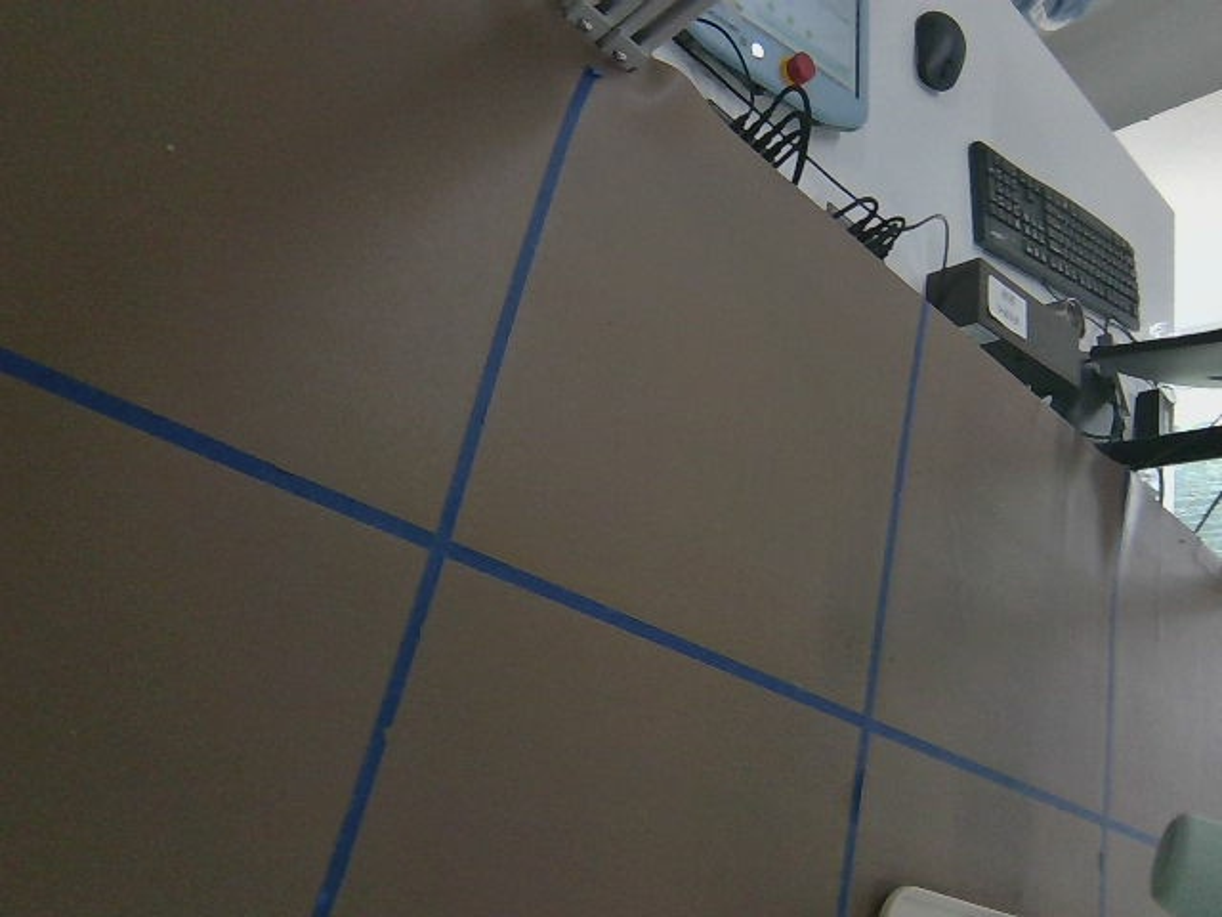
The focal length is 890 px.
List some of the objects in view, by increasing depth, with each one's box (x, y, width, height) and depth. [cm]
- red emergency stop button: [783, 52, 34, 34]; 87.1 cm
- black power supply box: [926, 258, 160, 143]; 103.8 cm
- black computer mouse: [915, 11, 51, 81]; 106.7 cm
- black computer keyboard: [970, 141, 170, 188]; 114.4 cm

